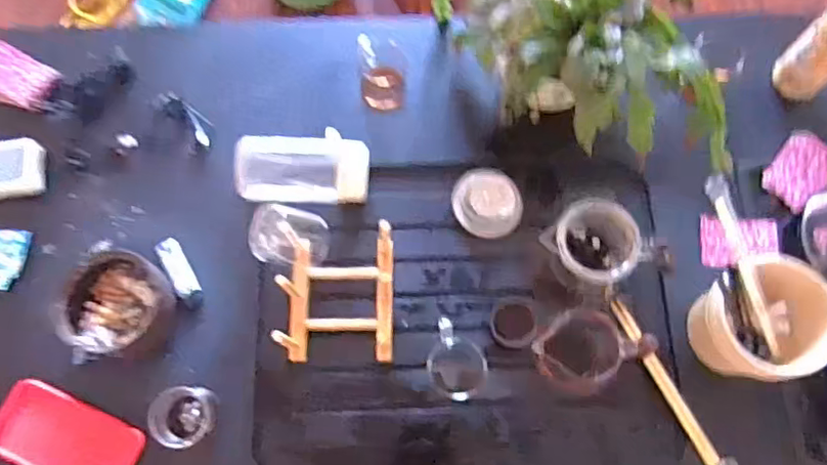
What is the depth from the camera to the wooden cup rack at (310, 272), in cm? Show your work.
Edges: (380, 220), (379, 362)
Physical span across the line of sight ~ 15.5 cm
Span in the image = sqrt((380 - 379)**2 + (362 - 220)**2) = 142 px
Focal length ~ 620 px
Distance from the camera = focal length * physical span / span in the image = 620 * 15.5 / 142 = 67.7 cm
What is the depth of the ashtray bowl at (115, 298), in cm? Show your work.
Edges: (55, 305), (176, 305)
Physical span across the line of sight ~ 13.3 cm
Span in the image = 176 - 55 = 121 px
Distance from the camera = focal length * physical span / span in the image = 620 * 13.3 / 121 = 68.1 cm
